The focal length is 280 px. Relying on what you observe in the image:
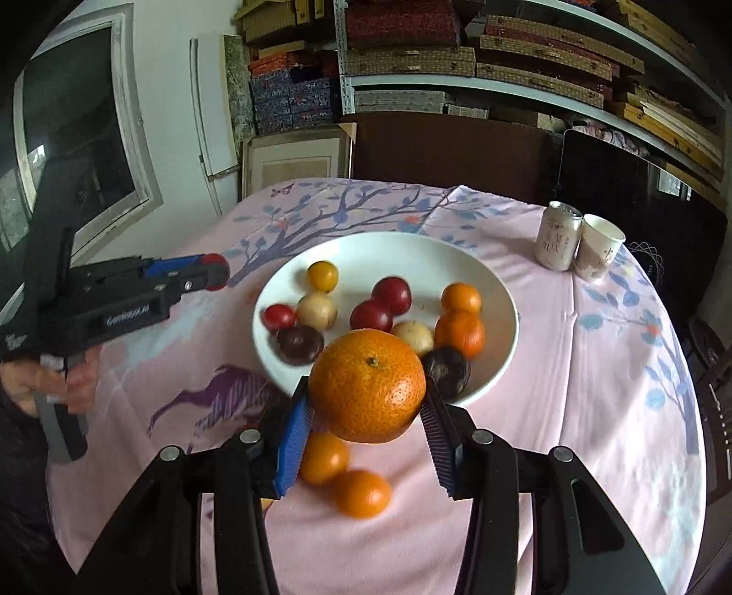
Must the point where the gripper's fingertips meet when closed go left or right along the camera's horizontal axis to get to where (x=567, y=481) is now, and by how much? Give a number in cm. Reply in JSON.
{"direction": "right", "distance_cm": 5.1}

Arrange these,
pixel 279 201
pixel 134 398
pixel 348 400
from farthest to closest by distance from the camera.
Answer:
pixel 279 201 → pixel 134 398 → pixel 348 400

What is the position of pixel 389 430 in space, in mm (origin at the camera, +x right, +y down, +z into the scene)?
(8, 43, 96)

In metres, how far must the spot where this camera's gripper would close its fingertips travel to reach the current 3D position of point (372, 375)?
0.036

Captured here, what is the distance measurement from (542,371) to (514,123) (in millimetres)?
1048

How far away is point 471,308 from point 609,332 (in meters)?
0.193

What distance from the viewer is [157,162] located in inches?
34.97

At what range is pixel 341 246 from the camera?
351 mm

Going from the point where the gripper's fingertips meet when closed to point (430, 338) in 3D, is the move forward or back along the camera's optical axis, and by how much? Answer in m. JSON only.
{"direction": "forward", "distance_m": 0.099}

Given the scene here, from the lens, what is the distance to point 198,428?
0.683 feet

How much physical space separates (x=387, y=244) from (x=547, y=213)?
237 millimetres

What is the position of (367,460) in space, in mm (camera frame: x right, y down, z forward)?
(-1, 111, 191)

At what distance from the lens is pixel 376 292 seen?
273 mm

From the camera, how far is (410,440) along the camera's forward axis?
0.659 ft

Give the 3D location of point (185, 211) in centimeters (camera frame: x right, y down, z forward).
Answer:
(-91.9, -50.4, 113.4)

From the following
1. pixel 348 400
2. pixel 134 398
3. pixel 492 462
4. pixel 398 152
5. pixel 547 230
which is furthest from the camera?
pixel 398 152

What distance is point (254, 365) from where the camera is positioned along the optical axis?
0.858 ft

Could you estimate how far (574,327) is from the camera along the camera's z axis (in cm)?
26.4

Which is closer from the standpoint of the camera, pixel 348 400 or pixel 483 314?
pixel 348 400

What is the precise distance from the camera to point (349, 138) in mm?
1049

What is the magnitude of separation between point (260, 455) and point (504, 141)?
1.188 meters

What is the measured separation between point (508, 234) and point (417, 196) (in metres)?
0.198

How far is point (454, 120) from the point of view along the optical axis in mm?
887

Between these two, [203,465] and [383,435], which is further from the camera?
[383,435]

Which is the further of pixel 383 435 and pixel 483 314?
pixel 483 314

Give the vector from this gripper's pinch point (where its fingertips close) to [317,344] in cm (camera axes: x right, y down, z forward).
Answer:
(-4.4, -0.9, 10.9)

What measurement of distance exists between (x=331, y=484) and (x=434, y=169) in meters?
1.161
